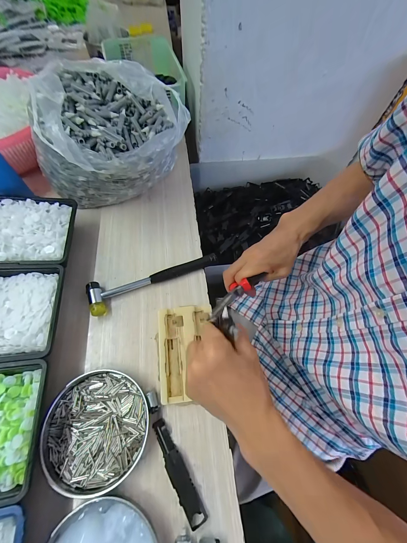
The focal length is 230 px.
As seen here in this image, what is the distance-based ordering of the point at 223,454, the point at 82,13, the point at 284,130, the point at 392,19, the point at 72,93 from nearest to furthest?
the point at 223,454
the point at 72,93
the point at 392,19
the point at 284,130
the point at 82,13

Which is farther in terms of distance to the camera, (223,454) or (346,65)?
(346,65)

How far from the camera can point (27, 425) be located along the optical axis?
0.28 m

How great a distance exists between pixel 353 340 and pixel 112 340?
1.160 feet

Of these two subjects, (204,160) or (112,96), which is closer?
(112,96)

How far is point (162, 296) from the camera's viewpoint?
0.41 metres

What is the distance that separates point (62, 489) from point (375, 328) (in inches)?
16.25

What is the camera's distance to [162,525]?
27.3cm

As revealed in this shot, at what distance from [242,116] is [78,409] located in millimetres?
703

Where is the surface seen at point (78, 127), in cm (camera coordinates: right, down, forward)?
(-20.8, -24.0, 37.5)

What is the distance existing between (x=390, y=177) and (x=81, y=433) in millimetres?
484

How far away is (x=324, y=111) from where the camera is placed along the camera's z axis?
0.60 meters

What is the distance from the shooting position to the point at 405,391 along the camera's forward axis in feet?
0.73

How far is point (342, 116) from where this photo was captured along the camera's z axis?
614mm

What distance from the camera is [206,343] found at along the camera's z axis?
0.803 feet

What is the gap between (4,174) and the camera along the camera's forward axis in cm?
41.2

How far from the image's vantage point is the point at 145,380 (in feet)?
1.13

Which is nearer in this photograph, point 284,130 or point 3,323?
point 3,323

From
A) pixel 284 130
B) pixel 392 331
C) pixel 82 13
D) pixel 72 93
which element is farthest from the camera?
pixel 82 13

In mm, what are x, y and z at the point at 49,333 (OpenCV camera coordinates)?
(-217, 88, 317)

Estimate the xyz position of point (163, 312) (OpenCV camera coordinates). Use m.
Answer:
(-0.067, 0.069, 0.374)

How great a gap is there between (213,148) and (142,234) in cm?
36.2

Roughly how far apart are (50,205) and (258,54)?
1.689ft
